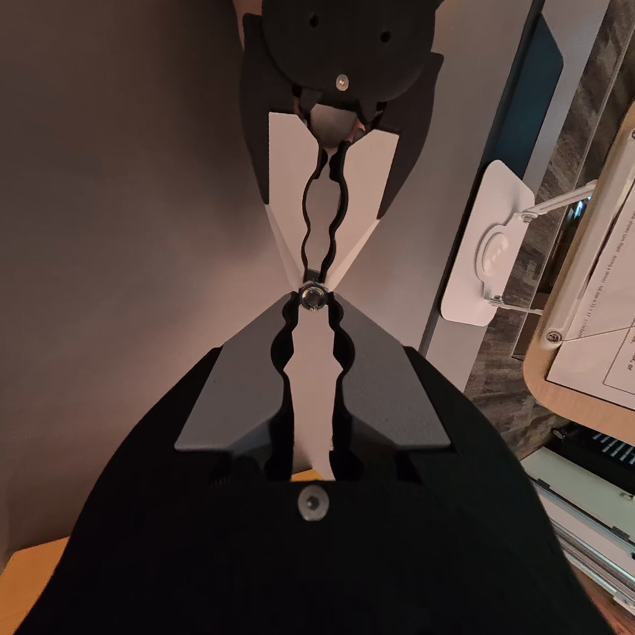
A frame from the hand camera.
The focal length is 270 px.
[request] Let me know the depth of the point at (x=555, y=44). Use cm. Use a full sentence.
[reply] The camera sees the point at (x=555, y=44) at a depth of 35.9 centimeters.
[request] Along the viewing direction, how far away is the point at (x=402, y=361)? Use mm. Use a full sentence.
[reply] The point at (x=402, y=361) is at a depth of 87 millimeters.
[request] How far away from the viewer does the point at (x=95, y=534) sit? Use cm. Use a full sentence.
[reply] The point at (x=95, y=534) appears at a camera distance of 4.9 centimeters.
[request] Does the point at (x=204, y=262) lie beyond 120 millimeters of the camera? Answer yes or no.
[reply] yes
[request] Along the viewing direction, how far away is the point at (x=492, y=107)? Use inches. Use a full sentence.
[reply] The point at (x=492, y=107) has a depth from the camera of 13.0 inches.
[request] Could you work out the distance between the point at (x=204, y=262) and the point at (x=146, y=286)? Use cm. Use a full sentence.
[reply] A straight line from the point at (x=204, y=262) to the point at (x=146, y=286) would be 4.5 centimeters long.
